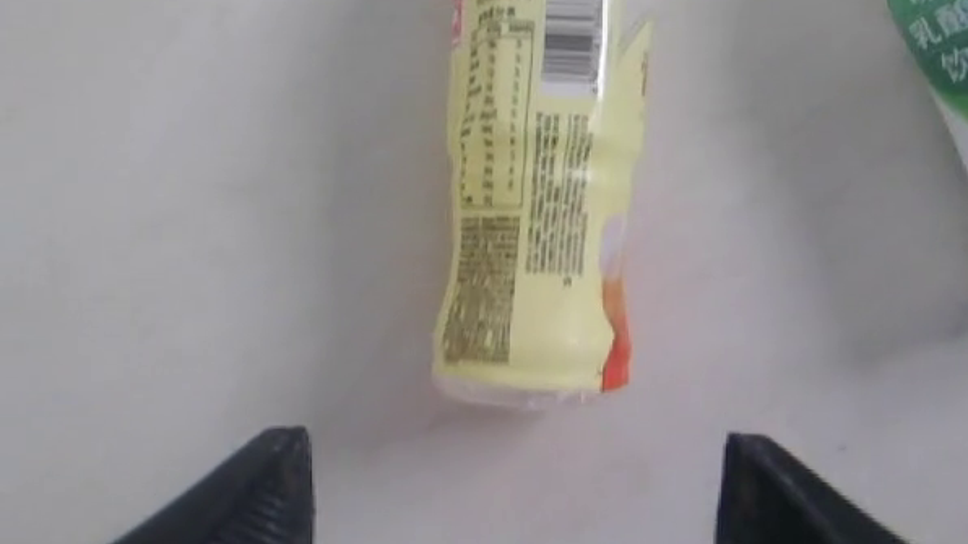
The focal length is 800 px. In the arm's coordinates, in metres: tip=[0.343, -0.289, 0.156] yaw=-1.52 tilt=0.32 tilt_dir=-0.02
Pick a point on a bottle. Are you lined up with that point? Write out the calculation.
Bottle: pixel (554, 25)
Going straight down, the gripper lands at: (513, 373)
Error right in the image ≈ 0.011 m
Error up in the image ≈ 0.101 m
Image right, in the arm's axes = (cos(yaw), sin(yaw)) = (cos(-1.52), sin(-1.52)) = (0.051, -0.999)
Image up, in the arm's axes = (-sin(yaw), cos(yaw)) = (0.999, 0.051)
Move = error right × image right + error up × image up = 0.011 × (0.051, -0.999) + 0.101 × (0.999, 0.051) = (0.101, -0.006) m
Target = tip + move = (0.343, -0.289) + (0.101, -0.006) = (0.444, -0.295) m
Length of the move = √(0.101² + (-0.006)²) = 0.101 m
Lined up (within 0.02 m)? 0.101 ≥ 0.02, so no
